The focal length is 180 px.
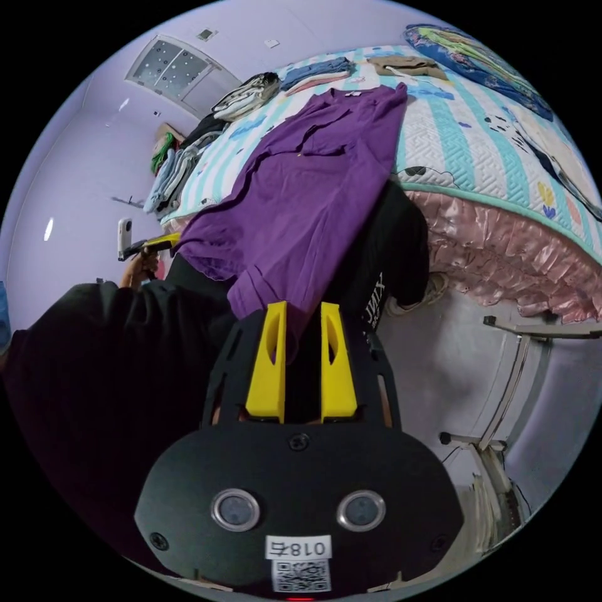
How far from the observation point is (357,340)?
0.291 ft

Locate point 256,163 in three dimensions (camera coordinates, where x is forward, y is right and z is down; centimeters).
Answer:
(40.1, -13.2, -41.5)

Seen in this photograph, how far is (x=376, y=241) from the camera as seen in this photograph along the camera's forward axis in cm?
21.1

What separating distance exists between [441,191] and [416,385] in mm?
707

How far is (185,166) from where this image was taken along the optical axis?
64.1 cm

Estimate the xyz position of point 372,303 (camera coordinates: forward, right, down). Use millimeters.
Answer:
(217, 89, -6)

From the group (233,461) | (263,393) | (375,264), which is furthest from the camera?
(375,264)

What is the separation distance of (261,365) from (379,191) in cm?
26.8

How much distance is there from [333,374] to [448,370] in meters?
0.805

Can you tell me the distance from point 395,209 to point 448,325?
2.094 ft

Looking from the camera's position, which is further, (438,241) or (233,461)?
(438,241)

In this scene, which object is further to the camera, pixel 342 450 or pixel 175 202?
pixel 175 202

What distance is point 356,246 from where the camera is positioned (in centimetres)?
21.3

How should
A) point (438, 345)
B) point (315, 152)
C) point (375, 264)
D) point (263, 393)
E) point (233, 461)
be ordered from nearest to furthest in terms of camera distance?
point (233, 461) < point (263, 393) < point (375, 264) < point (315, 152) < point (438, 345)

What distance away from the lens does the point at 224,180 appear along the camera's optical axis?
0.499m

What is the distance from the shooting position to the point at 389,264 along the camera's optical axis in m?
0.225

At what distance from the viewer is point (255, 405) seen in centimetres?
6.0

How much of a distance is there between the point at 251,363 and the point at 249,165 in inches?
22.81

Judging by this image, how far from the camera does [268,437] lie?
0.150 feet

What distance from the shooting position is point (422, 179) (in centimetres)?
23.4

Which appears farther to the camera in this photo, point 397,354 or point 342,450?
point 397,354

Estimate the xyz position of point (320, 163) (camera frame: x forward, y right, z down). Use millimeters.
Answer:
(305, 39, -309)

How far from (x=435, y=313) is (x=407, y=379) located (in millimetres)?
301
